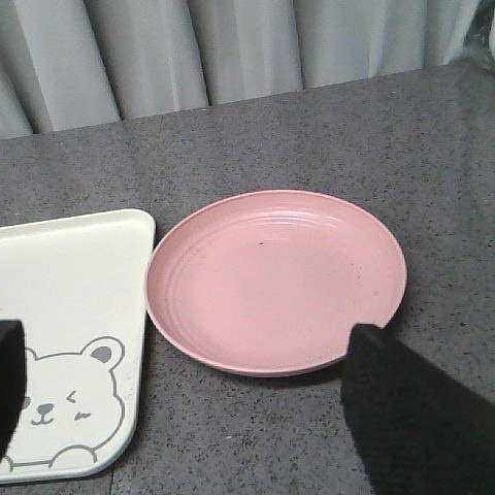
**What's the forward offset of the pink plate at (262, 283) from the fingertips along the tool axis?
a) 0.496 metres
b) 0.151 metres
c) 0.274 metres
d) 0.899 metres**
c

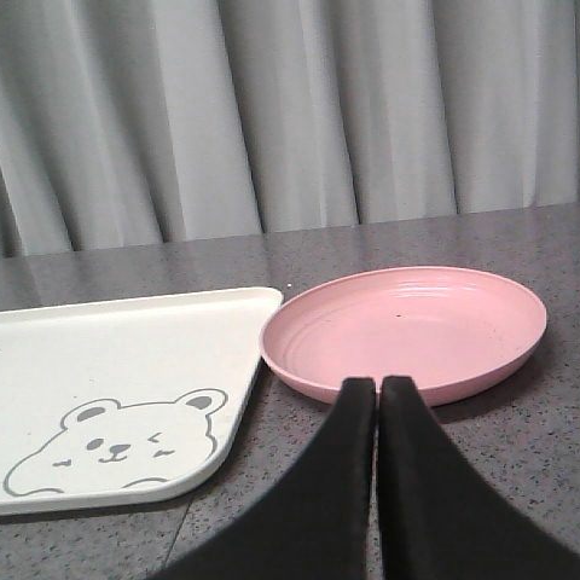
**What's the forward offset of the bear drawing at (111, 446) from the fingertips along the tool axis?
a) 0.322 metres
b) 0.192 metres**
b

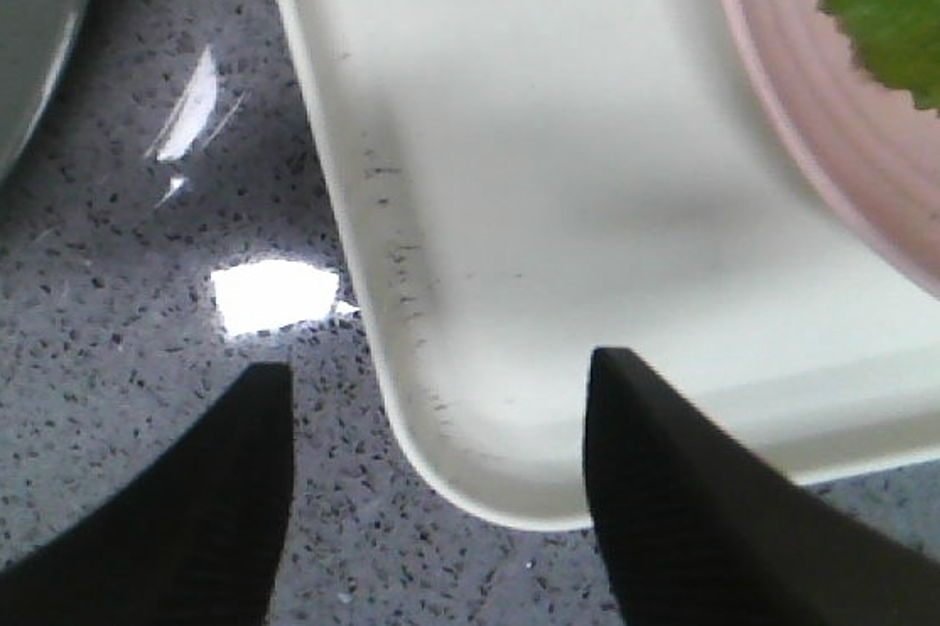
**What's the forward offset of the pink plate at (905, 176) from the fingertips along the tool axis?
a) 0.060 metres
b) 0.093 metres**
a

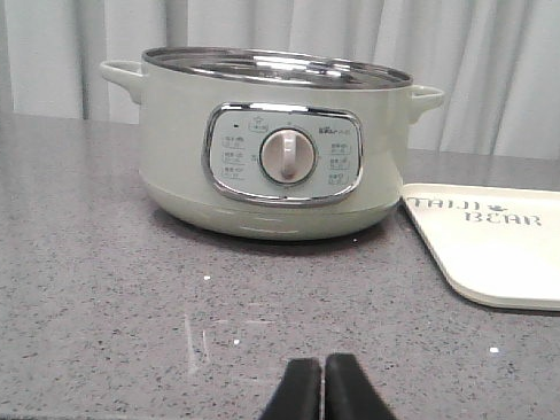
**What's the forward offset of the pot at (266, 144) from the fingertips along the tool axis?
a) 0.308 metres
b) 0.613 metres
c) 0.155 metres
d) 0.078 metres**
a

